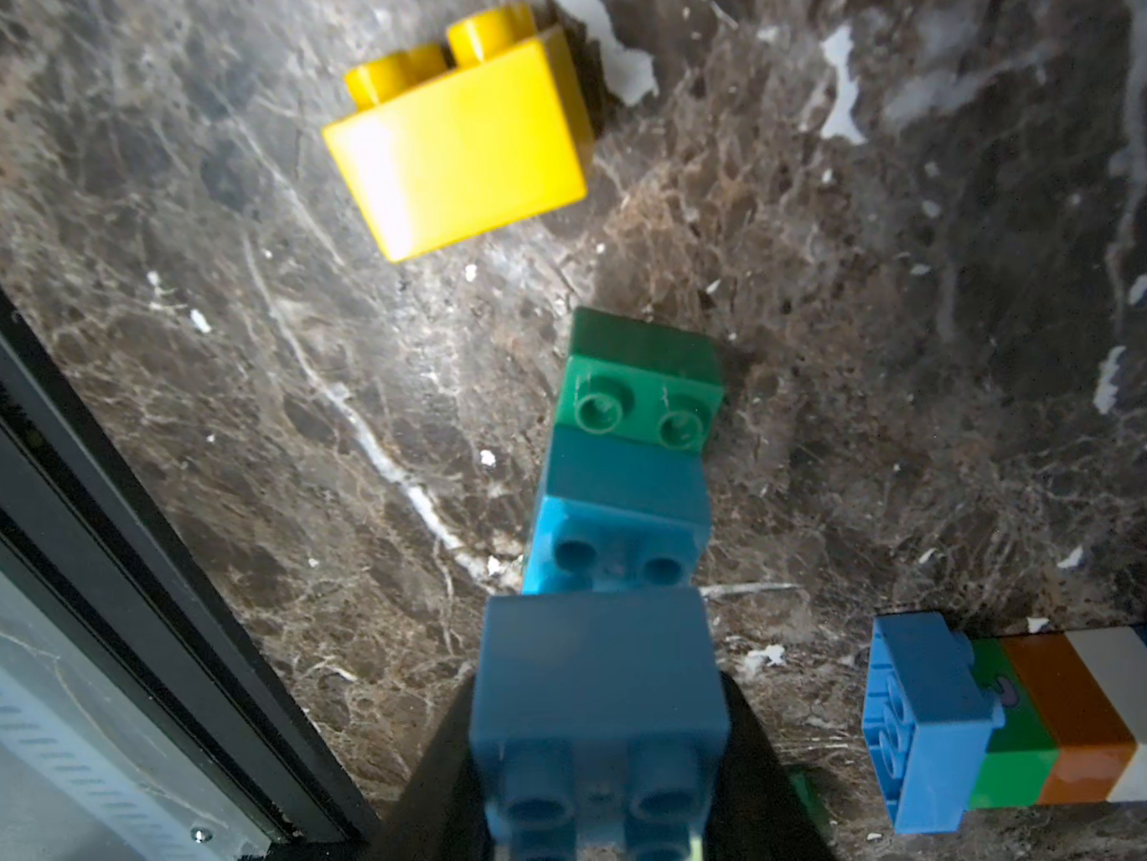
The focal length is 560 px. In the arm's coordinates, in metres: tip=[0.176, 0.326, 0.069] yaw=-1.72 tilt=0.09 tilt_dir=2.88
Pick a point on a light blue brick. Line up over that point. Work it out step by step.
Light blue brick: pixel (618, 518)
Spot straight below the gripper: (596, 694)
Offset right in the picture ≈ 0.004 m
Offset up in the picture ≈ 0.020 m
Picture right, in the arm's axes = (cos(yaw), sin(yaw)) = (cos(-1.72), sin(-1.72)) = (-0.149, -0.989)
Picture up, in the arm's axes = (-sin(yaw), cos(yaw)) = (0.989, -0.149)
Move = offset right × picture right + offset up × picture up = 0.004 × (-0.149, -0.989) + 0.020 × (0.989, -0.149) = (0.019, -0.007) m
New position = tip + move = (0.176, 0.326) + (0.019, -0.007) = (0.195, 0.319) m
Length of the move = √(0.019² + (-0.007)²) = 0.02025 m
Already lined up (within 0.02 m)? 0.02025 ≥ 0.02, so no
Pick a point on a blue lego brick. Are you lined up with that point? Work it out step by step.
Blue lego brick: pixel (596, 666)
Spot straight below the gripper: (596, 694)
Offset right in the picture ≈ 0.001 m
Offset up in the picture ≈ 0.023 m
Picture right, in the arm's axes = (cos(yaw), sin(yaw)) = (cos(-1.72), sin(-1.72)) = (-0.149, -0.989)
Picture up, in the arm's axes = (-sin(yaw), cos(yaw)) = (0.989, -0.149)
Move = offset right × picture right + offset up × picture up = 0.001 × (-0.149, -0.989) + 0.023 × (0.989, -0.149) = (0.023, -0.004) m
New position = tip + move = (0.176, 0.326) + (0.023, -0.004) = (0.199, 0.322) m
Length of the move = √(0.023² + (-0.004)²) = 0.023 m
Lined up (within 0.02 m)? 0.023 ≥ 0.02, so no
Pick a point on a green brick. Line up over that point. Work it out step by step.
Green brick: pixel (637, 386)
Spot straight below the gripper: (596, 694)
Offset right in the picture ≈ 0.007 m
Offset up in the picture ≈ 0.034 m
Picture right, in the arm's axes = (cos(yaw), sin(yaw)) = (cos(-1.72), sin(-1.72)) = (-0.149, -0.989)
Picture up, in the arm's axes = (-sin(yaw), cos(yaw)) = (0.989, -0.149)
Move = offset right × picture right + offset up × picture up = 0.007 × (-0.149, -0.989) + 0.034 × (0.989, -0.149) = (0.033, -0.012) m
New position = tip + move = (0.176, 0.326) + (0.033, -0.012) = (0.209, 0.314) m
Length of the move = √(0.033² + (-0.012)²) = 0.035 m
Already lined up (within 0.02 m)? 0.035 ≥ 0.02, so no
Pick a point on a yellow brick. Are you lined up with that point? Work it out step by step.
Yellow brick: pixel (461, 133)
Spot straight below the gripper: (596, 694)
Offset right in the picture ≈ -0.019 m
Offset up in the picture ≈ 0.079 m
Picture right, in the arm's axes = (cos(yaw), sin(yaw)) = (cos(-1.72), sin(-1.72)) = (-0.149, -0.989)
Picture up, in the arm's axes = (-sin(yaw), cos(yaw)) = (0.989, -0.149)
Move = offset right × picture right + offset up × picture up = -0.019 × (-0.149, -0.989) + 0.079 × (0.989, -0.149) = (0.081, 0.007) m
New position = tip + move = (0.176, 0.326) + (0.081, 0.007) = (0.257, 0.333) m
Length of the move = √(0.081² + 0.007²) = 0.081 m
Lined up (within 0.02 m)? 0.081 ≥ 0.02, so no
